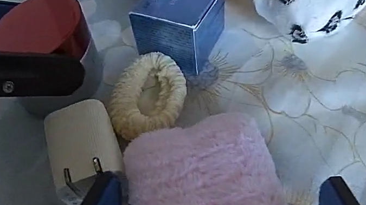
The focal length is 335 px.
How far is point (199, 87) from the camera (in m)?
0.166
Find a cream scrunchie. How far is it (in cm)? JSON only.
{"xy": [150, 97], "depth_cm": 15.7}
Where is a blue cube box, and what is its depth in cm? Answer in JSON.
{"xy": [177, 24], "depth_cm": 15.1}
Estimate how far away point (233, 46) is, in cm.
18.0
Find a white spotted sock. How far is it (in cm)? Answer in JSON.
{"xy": [313, 0], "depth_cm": 16.1}
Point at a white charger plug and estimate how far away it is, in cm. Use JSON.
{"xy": [82, 146], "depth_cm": 11.9}
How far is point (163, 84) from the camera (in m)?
0.157
